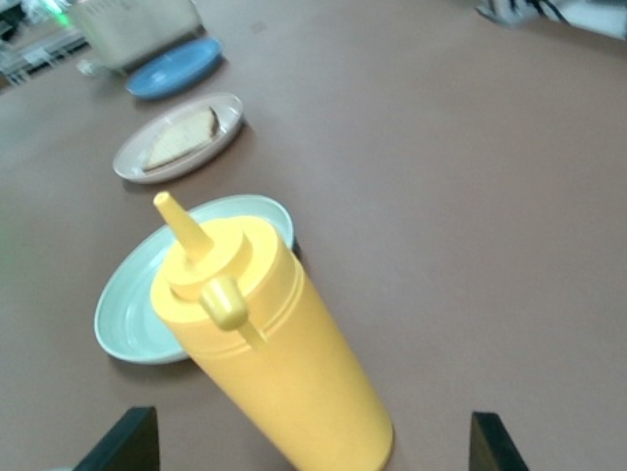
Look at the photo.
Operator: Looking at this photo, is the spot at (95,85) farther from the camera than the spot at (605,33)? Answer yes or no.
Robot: Yes.
